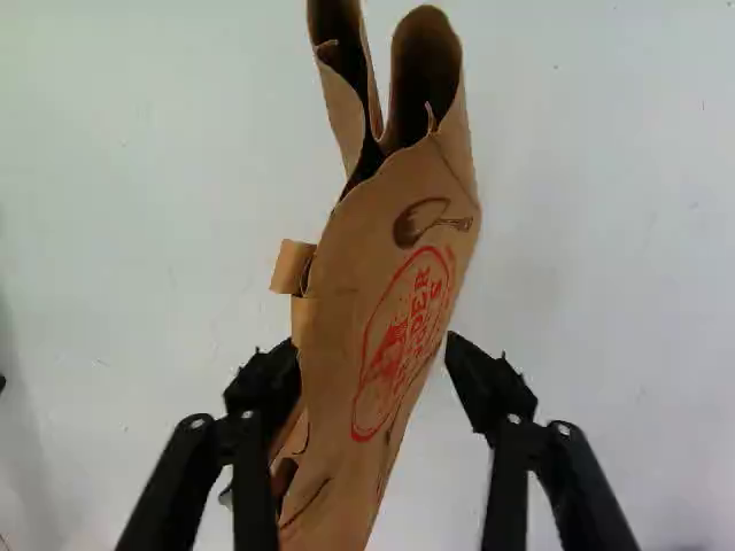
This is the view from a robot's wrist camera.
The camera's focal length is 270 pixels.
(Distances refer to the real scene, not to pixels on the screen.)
Please compute the straight-line distance between pixel (131, 192) and pixel (194, 489). Round it. Don't use digits. Answer: Fifty-four centimetres
What's the distance from my viewpoint to pixel (541, 122)? Round it. Don't use digits. Answer: Thirty-eight centimetres
distance camera pixel (131, 192)
Round it. Don't use digits. Answer: Forty-five centimetres
Out of pixel (194, 489) and pixel (574, 202), which one is the farther away? Answer: Pixel (574, 202)
From the camera's point of view, which is nearer: pixel (281, 354) or pixel (106, 22)? Answer: Pixel (281, 354)
What's the depth of pixel (634, 440) in this frame? Round it. Don't use digits. Answer: Forty-six centimetres
